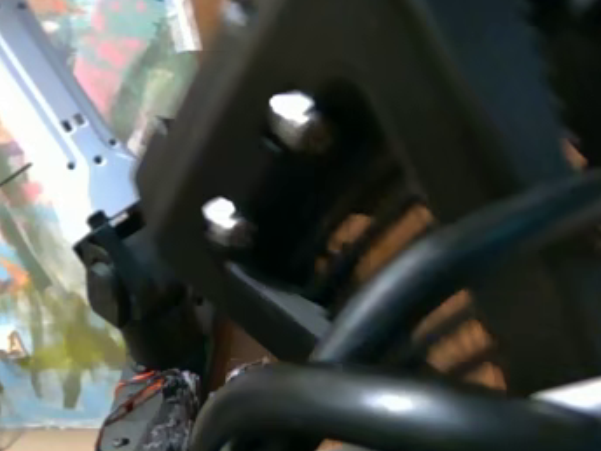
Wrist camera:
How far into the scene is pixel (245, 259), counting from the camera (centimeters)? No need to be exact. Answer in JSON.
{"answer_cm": 9}
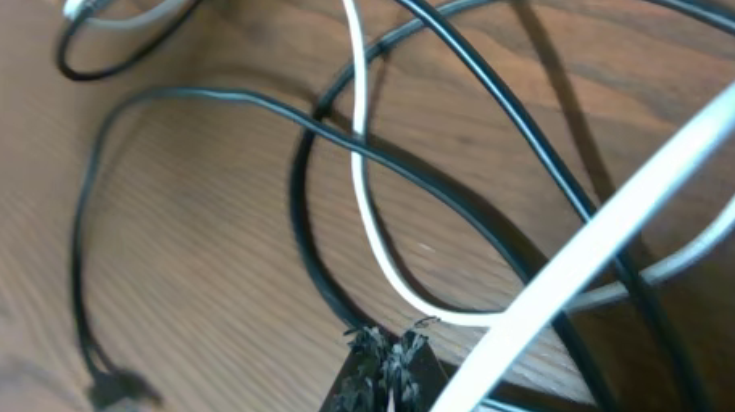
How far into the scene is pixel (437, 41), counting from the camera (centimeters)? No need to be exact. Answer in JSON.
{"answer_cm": 18}
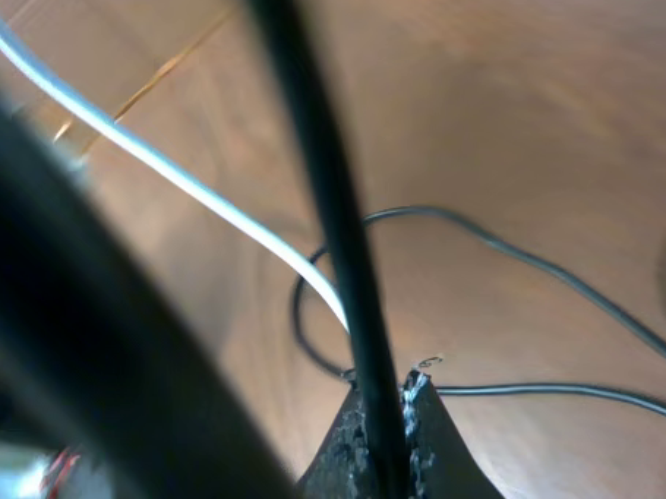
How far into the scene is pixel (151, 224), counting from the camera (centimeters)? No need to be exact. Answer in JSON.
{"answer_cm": 55}
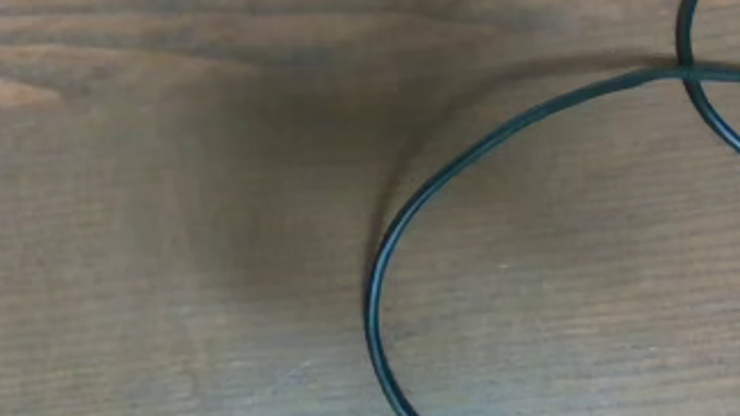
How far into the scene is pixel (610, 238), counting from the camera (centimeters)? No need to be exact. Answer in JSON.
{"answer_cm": 26}
